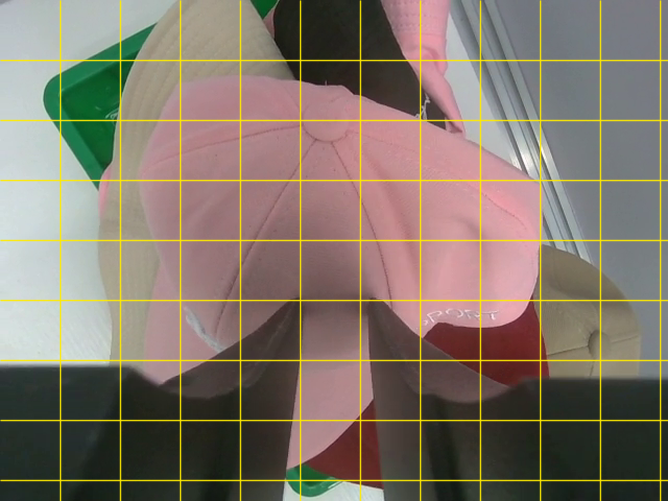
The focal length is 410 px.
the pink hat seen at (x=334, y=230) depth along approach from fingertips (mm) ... 22
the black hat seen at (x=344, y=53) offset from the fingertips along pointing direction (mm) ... 171
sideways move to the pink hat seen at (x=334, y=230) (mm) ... right by 1
